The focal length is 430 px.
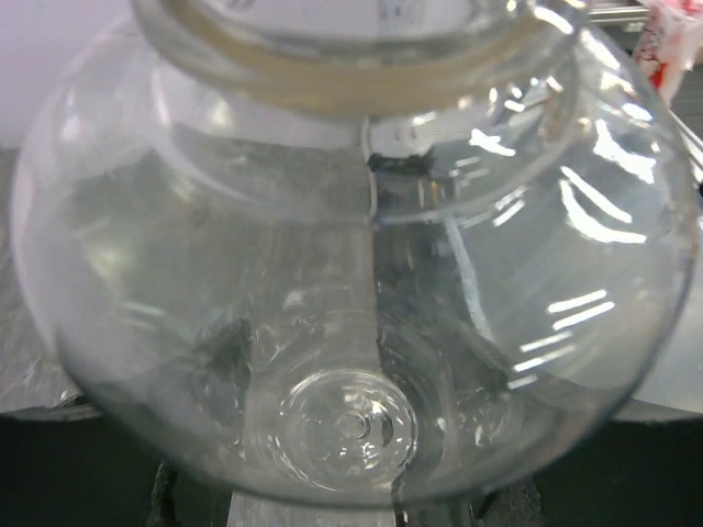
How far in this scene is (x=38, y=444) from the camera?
45 millimetres

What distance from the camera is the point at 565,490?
0.202ft

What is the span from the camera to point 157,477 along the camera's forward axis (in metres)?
0.065

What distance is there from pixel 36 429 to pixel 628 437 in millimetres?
61

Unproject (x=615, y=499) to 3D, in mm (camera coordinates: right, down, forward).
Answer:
(32, 29, 52)

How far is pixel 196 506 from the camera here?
0.265 feet

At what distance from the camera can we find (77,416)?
0.203ft

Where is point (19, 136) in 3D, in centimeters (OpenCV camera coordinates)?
(-64.6, -24.6, 81.4)

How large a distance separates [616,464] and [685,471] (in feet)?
0.034

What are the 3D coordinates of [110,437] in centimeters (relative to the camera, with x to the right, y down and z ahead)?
(-3.1, 2.1, 5.3)

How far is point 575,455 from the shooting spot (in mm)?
55

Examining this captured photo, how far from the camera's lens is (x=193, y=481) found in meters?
0.082

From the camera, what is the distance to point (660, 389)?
443 mm

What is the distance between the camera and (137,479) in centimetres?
6.0
